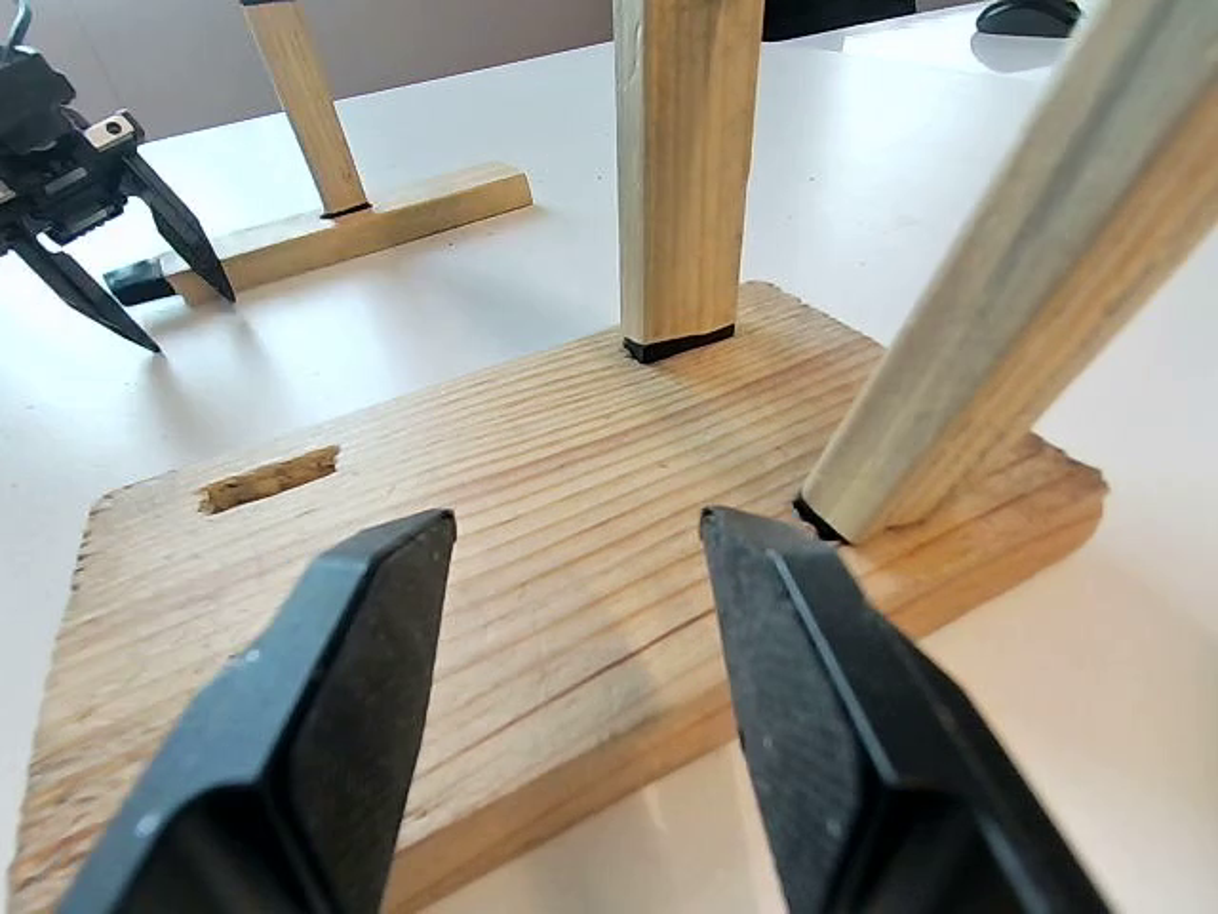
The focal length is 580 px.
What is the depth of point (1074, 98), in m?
0.069
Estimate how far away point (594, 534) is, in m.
0.137
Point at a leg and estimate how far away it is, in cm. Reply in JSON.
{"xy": [1106, 195], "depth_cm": 6.9}
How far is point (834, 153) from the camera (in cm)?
37.2
